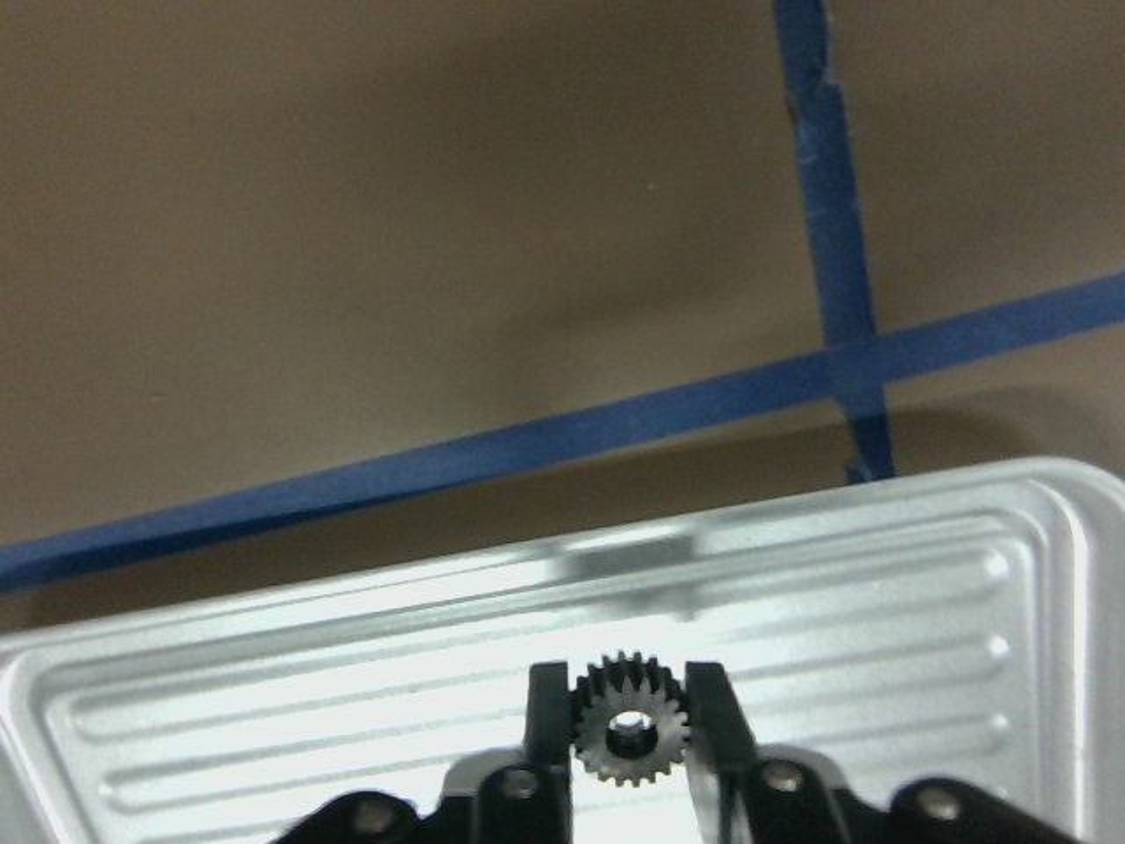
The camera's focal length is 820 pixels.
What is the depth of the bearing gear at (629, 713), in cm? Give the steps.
True span: about 2.1 cm
Endpoints: (626, 658), (635, 784)
Span in pixels = sqrt((635 - 626)^2 + (784 - 658)^2) = 126 px
Depth = focal length * true span / span in pixels = 820 * 2.1 / 126 = 13.7 cm
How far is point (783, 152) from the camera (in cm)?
15.2
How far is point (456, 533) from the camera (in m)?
0.173
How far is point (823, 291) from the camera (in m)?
0.159
